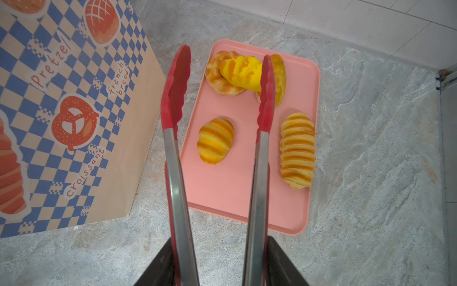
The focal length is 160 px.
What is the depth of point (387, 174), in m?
0.34
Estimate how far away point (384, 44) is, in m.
0.43
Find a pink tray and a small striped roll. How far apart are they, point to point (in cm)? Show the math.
Pink tray: at (218, 185), depth ≈ 32.0 cm
Small striped roll: at (216, 133), depth ≈ 29.8 cm
Difference across the image ≈ 9.3 cm
Depth difference = 32.0 − 29.8 = 2.2 cm
Total distance = √(difference across the image² + depth difference²) = √(9.3² + 2.2²) = 9.6 cm
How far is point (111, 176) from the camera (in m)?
0.24
